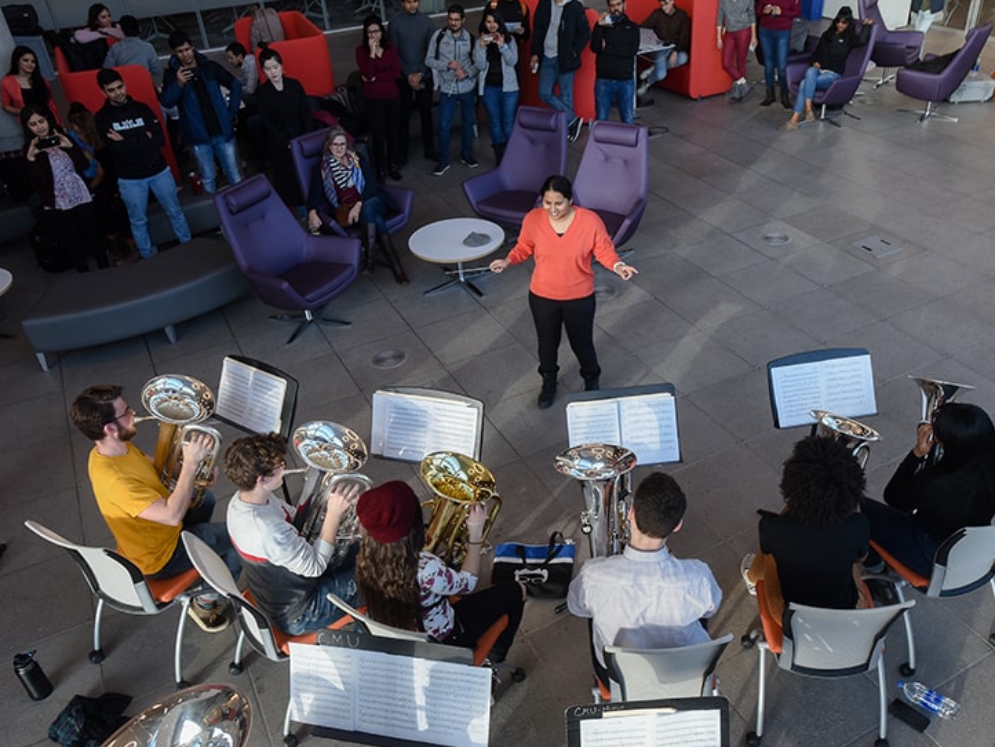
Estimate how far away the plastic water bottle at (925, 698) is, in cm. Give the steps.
Edge pixels: (899, 684), (956, 714)
True span across the view: about 28.7 cm
Span in pixels = sqrt((956 - 899)^2 + (714 - 684)^2) = 64 px
Focal length: about 820 px
Depth = focal length * true span / span in pixels = 820 * 28.7 / 64 = 367.7 cm
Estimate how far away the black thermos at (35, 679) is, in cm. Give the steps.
Edge pixels: (19, 653), (44, 699)
True span across the view: about 24.9 cm
Span in pixels = sqrt((44 - 19)^2 + (699 - 653)^2) = 52 px
Depth = focal length * true span / span in pixels = 820 * 24.9 / 52 = 392.7 cm
